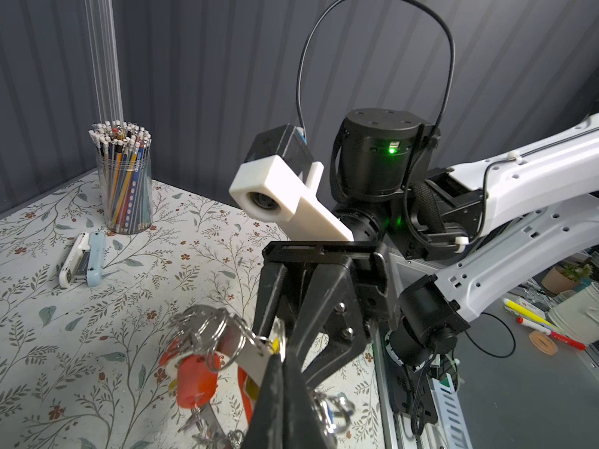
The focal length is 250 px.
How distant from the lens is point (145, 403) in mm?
294

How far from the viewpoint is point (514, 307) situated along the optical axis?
672 mm

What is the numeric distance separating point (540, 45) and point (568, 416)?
2.032 feet

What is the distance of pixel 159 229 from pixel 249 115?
1.041 ft

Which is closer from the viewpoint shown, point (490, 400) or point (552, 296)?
point (490, 400)

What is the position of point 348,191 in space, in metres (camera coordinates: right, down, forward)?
(0.042, -0.027, 0.227)

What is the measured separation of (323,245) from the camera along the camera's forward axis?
18.9cm

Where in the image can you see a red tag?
(194, 382)

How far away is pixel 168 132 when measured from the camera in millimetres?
631

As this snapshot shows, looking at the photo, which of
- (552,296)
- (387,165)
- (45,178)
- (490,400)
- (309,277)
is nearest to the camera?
(309,277)

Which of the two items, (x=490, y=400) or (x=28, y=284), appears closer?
(x=28, y=284)

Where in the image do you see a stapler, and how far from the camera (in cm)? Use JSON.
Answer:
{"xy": [83, 260], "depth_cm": 38.0}

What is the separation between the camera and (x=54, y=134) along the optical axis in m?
0.50

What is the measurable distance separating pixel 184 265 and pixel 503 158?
1.623 ft

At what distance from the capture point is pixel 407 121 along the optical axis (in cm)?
20.7

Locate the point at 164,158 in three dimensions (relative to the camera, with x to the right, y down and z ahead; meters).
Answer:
(-0.373, -0.169, 0.671)

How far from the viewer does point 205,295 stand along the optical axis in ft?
1.42

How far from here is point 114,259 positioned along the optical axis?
427mm

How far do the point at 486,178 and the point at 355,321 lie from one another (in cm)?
20.0
